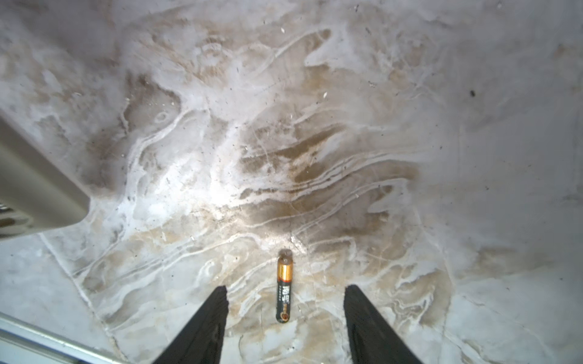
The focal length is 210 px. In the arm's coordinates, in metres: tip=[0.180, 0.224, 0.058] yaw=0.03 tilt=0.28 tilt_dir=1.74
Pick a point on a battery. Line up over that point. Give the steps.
Battery: at (284, 262)
Going straight down, the gripper lands at: (287, 245)
Offset right in the picture ~ -0.001 m
Offset up in the picture ~ -0.007 m
Picture right, in the arm's axes = (cos(yaw), sin(yaw)) = (cos(0.03), sin(0.03)) = (1.000, 0.030)
Picture up, in the arm's axes = (-sin(yaw), cos(yaw)) = (-0.030, 1.000)
Move = offset right * picture right + offset up * picture up = -0.001 * (1.000, 0.030) + (-0.007) * (-0.030, 1.000) = (-0.001, -0.007) m
Goal = tip + move = (0.180, 0.224) + (-0.001, -0.007) = (0.179, 0.217) m
Distance to move = sqrt((-0.001)**2 + (-0.007)**2) = 0.007 m
Lined up already (within 0.02 m)? 0.007 < 0.02, so yes
